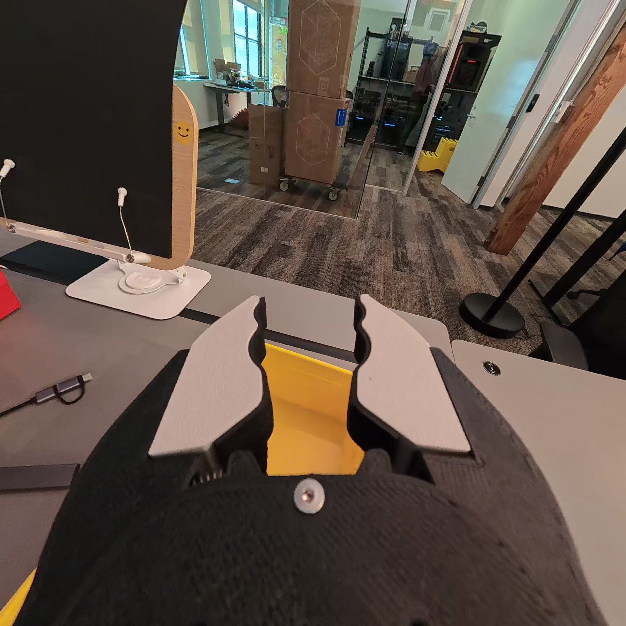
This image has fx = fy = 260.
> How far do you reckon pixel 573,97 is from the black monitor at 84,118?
around 4748 mm
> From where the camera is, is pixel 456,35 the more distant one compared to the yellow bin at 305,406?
yes
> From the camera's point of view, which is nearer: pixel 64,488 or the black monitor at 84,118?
pixel 64,488
